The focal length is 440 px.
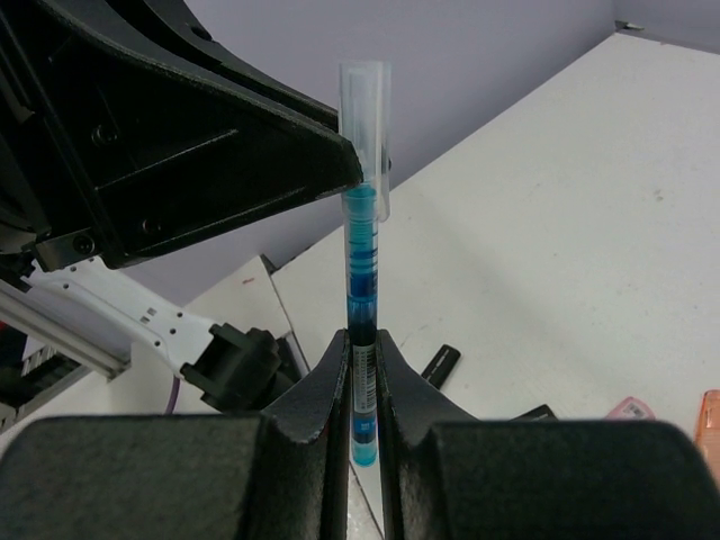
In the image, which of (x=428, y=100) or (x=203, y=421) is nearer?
(x=203, y=421)

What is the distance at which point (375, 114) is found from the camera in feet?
0.363

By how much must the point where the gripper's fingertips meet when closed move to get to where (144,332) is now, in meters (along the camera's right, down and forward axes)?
(-0.217, 0.036, 0.278)

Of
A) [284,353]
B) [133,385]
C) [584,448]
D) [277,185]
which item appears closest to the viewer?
[584,448]

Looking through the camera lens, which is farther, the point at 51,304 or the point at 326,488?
the point at 51,304

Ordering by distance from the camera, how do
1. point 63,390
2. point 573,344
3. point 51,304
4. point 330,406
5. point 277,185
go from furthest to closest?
point 63,390 > point 51,304 > point 573,344 > point 277,185 > point 330,406

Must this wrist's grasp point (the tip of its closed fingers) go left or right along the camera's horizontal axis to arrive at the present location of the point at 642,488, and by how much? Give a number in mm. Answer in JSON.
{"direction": "right", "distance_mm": 21}

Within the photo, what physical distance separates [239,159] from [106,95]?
4.6 centimetres

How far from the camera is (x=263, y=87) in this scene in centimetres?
13.0

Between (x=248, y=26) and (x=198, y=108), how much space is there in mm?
520

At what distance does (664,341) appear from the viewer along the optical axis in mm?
411

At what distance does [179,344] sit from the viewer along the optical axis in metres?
0.429

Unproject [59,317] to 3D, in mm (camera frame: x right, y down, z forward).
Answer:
(-463, 61, 654)

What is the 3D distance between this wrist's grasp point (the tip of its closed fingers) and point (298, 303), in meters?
0.514

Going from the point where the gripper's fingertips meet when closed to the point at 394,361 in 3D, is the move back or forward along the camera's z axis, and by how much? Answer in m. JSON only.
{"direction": "back", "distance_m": 0.036}

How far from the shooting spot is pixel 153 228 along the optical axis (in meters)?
0.137

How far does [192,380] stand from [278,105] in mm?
366

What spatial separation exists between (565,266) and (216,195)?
0.464m

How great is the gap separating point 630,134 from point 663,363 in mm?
335

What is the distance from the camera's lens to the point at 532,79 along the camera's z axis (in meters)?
0.769

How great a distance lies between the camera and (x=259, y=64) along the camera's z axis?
580 mm

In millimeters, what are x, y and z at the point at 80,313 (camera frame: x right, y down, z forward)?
(-440, 56, 668)

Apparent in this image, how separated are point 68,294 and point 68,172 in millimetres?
363

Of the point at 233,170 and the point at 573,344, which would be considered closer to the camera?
the point at 233,170

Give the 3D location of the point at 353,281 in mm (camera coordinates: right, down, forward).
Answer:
(-4, 1, 129)

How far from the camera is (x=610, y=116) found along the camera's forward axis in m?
0.617

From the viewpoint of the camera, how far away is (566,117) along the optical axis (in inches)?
25.73
